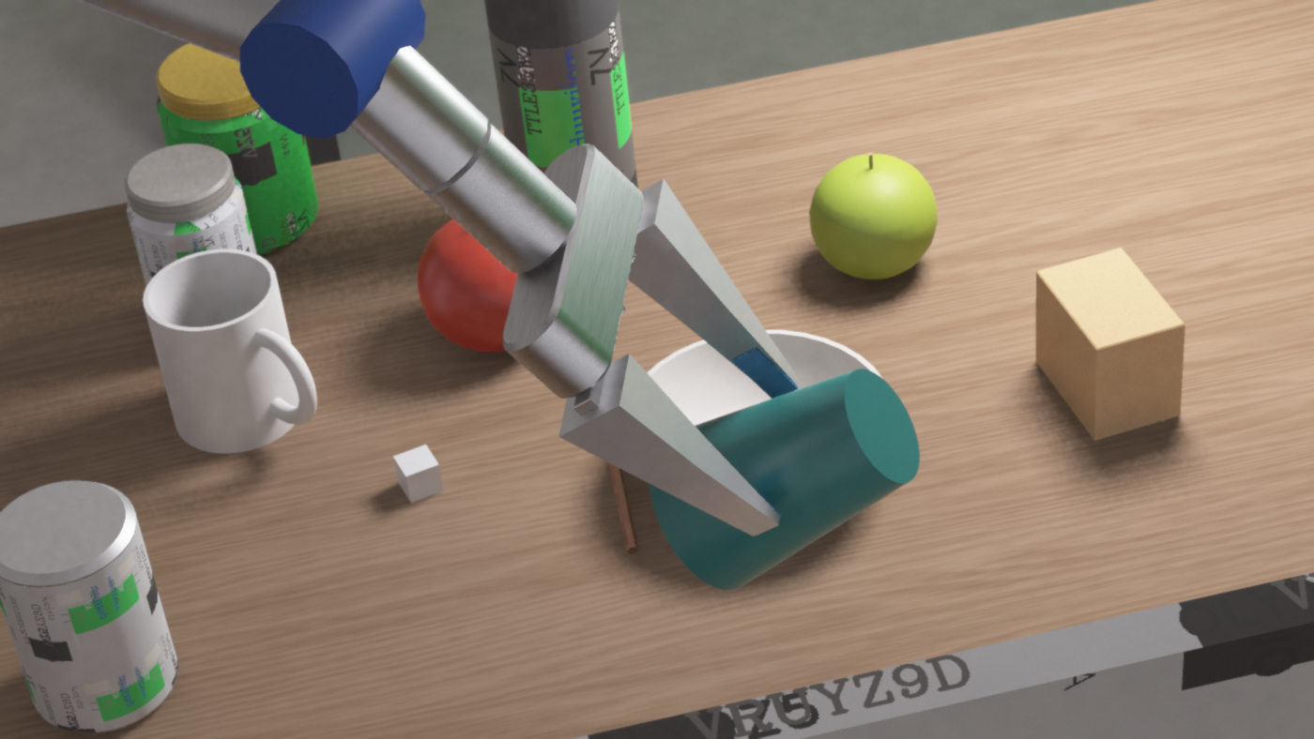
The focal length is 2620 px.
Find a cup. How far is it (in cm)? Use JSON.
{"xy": [797, 472], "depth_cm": 117.2}
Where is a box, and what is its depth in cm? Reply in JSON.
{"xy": [1108, 343], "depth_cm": 137.3}
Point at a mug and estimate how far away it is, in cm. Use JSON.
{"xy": [229, 362], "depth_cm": 142.6}
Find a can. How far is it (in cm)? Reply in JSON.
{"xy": [84, 607], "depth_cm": 124.9}
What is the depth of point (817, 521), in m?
1.187
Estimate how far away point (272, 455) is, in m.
1.461
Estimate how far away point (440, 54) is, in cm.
339.3
